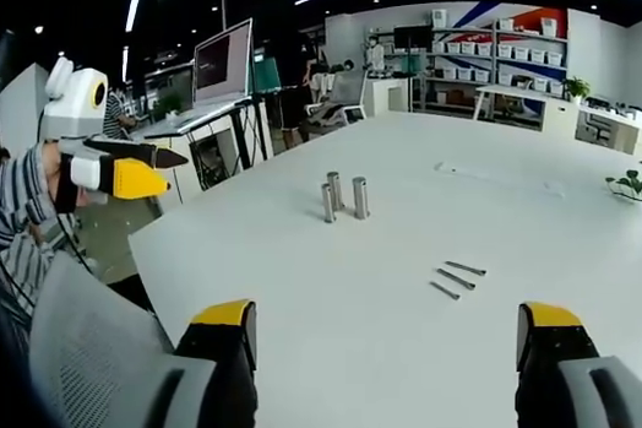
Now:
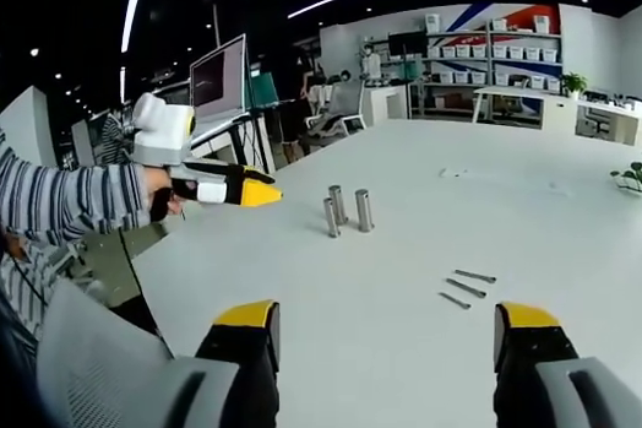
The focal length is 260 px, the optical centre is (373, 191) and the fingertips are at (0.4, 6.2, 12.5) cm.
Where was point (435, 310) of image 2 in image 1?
[426, 301]
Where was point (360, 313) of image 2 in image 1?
[353, 298]
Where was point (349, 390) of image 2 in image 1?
[339, 376]
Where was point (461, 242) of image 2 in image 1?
[454, 234]
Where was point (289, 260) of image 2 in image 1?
[284, 244]
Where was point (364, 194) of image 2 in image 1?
[361, 182]
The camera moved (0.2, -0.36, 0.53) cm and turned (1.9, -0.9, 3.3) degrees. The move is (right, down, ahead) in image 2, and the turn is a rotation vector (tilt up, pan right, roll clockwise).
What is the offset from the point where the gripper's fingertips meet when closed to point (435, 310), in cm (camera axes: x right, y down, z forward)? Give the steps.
Same point in image 1: (426, 301)
Lens distortion: too large to triangulate
Depth by eye ≈ 25.1 cm
Right of the camera ≈ 6.6 cm
Down from the camera ≈ 12.7 cm
Offset = (right, down, depth) - fingertips = (6.6, 12.7, 25.1) - (0.4, 6.2, 12.5) = (6.2, 6.5, 12.6) cm
Between the fingers? no
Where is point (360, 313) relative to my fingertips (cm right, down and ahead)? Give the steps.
Same point in image 1: (353, 298)
Lens distortion: small
With the camera's turn undone = (353, 298) rotated by (-1.9, 0.9, -3.3) degrees = (363, 309)
Parallax in y = 309 - 313 = -4 px, too small to triangulate
Depth by eye ≈ 26.0 cm
Right of the camera ≈ -1.4 cm
Down from the camera ≈ 13.2 cm
Offset = (right, down, depth) - fingertips = (-1.4, 13.2, 26.0) - (0.4, 6.2, 12.5) = (-1.8, 7.0, 13.5) cm
Between the fingers? no
